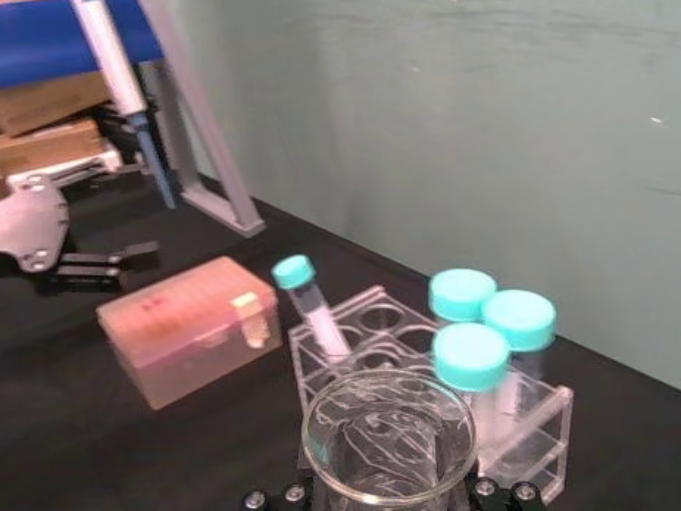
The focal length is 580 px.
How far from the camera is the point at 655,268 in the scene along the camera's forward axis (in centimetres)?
75.4

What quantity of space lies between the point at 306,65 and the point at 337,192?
271mm

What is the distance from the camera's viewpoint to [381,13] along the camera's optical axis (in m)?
0.942

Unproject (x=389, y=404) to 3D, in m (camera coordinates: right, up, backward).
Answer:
(0.014, -0.041, -0.161)

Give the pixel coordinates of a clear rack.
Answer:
[512, 442]

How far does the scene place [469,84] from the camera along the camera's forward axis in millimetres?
865

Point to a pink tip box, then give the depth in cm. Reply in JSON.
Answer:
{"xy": [187, 329], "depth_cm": 42.3}

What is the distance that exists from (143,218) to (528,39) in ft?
1.821

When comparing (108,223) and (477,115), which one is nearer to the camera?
(108,223)

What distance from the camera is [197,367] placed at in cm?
43.5

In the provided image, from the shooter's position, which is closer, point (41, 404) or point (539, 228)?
point (41, 404)

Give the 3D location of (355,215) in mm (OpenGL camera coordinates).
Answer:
(32, 85, -1247)

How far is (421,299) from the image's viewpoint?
0.529 m

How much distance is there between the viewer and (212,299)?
451 mm

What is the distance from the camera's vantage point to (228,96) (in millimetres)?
1458

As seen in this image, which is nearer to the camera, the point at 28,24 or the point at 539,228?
the point at 28,24

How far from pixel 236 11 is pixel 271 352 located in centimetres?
102.4

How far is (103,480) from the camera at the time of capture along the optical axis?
0.374 metres

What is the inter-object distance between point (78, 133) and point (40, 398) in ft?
4.670
